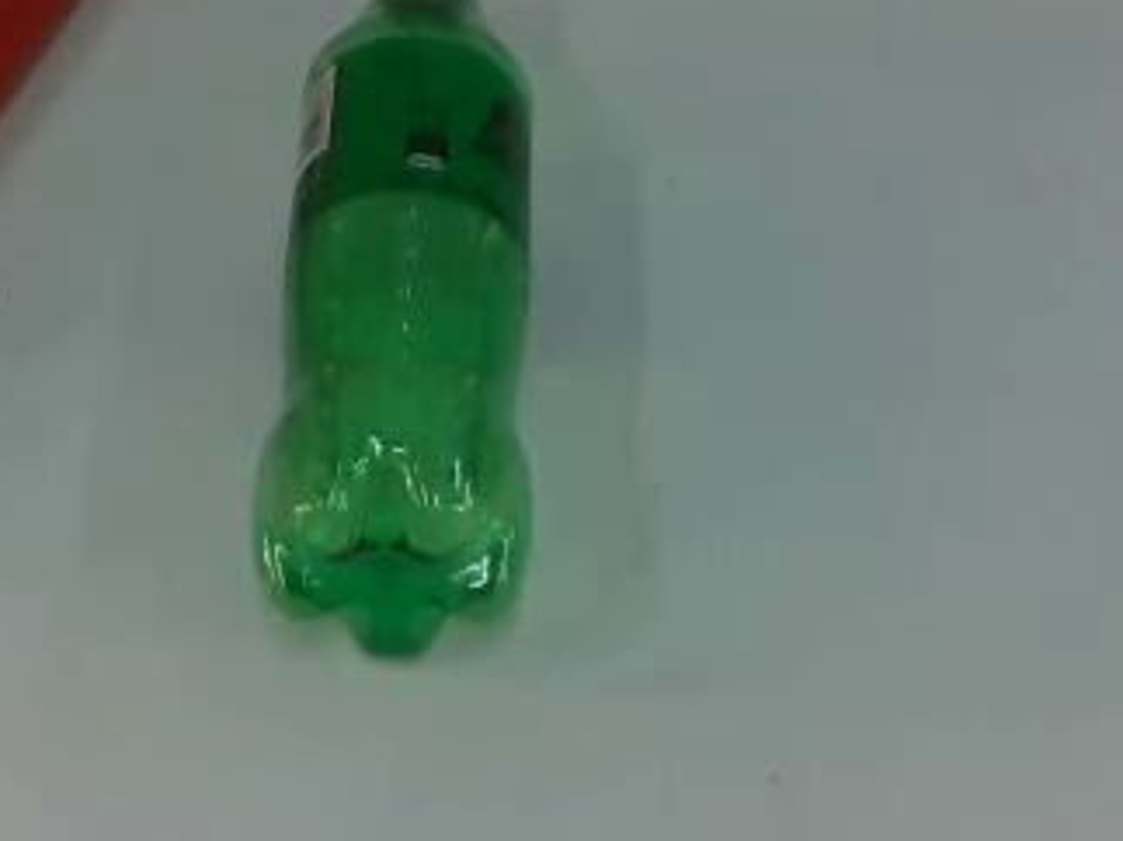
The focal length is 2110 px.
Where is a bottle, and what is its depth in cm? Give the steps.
Pixel: (398, 484)
Opposite edges: (286, 281), (526, 281)
Size in pixels = 526 - 286 = 240 px
True size ≈ 5.6 cm
Distance = focal length × true size / size in pixels = 2110 × 5.6 / 240 = 49.2 cm
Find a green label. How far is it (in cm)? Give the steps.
Pixel: (411, 116)
Opposite edges: (309, 126), (527, 143)
Size in pixels = √((527 - 309)² + (143 - 126)²) = 219 px
True size ≈ 5.4 cm
Distance = focal length × true size / size in pixels = 2110 × 5.4 / 219 = 52.0 cm
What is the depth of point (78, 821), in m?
0.455
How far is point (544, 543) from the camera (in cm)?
50.5
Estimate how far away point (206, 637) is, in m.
0.487
